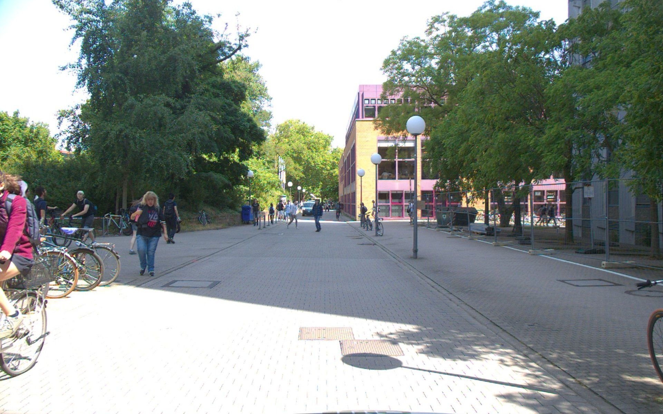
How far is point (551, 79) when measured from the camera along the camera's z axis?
61.1 ft

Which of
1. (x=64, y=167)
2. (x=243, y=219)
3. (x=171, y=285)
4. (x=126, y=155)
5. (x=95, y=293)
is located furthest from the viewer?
(x=243, y=219)

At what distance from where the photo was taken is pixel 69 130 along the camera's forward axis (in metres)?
26.4

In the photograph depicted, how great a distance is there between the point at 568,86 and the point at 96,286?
13498 mm

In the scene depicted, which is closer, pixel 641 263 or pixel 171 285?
pixel 171 285

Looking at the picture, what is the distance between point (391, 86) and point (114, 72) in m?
19.1

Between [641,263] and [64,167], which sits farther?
[64,167]

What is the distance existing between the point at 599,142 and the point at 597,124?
0.91m

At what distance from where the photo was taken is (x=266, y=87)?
7461 centimetres

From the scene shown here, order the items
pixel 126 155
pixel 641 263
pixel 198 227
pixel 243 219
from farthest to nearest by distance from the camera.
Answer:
pixel 243 219 > pixel 198 227 > pixel 126 155 > pixel 641 263

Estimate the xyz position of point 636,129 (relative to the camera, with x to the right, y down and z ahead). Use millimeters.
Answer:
(5676, -1342, 10552)

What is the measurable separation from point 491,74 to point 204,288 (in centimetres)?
1304

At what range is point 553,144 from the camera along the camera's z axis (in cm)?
1634

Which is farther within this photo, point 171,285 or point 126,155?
point 126,155

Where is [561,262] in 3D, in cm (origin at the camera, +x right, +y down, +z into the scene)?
(557, 140, 1380)

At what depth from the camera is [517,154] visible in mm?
20178

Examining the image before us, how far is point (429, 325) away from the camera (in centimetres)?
717

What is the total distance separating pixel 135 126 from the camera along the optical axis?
2357 cm

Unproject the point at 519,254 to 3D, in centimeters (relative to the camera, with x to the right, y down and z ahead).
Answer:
(530, 140, 1619)

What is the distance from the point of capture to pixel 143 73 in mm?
24687

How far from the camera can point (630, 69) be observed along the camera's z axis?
1403cm

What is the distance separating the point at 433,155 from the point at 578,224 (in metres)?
9.32

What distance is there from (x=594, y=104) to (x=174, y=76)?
19.0 metres
